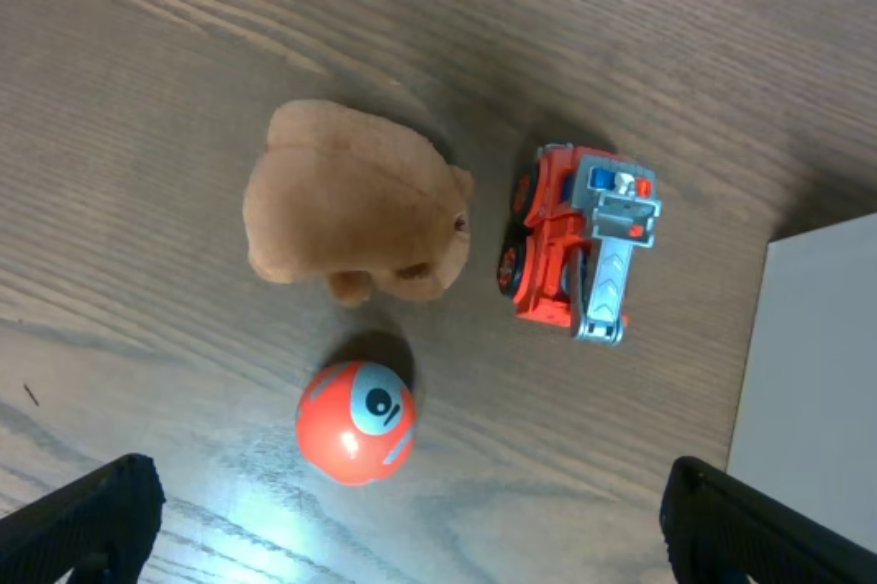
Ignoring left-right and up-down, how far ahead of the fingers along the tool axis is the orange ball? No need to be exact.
In the gripper's forward direction, the gap from the tips to the orange ball measures 12 centimeters.

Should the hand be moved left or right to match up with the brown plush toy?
To grasp the brown plush toy, the jaws have to slide left.

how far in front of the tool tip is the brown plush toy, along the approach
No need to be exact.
The forward offset of the brown plush toy from the gripper's fingertips along the tool axis is 14 centimeters.

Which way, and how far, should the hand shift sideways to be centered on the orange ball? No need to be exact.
I need to move sideways to line up with the orange ball, and the move is 2 centimeters to the left.

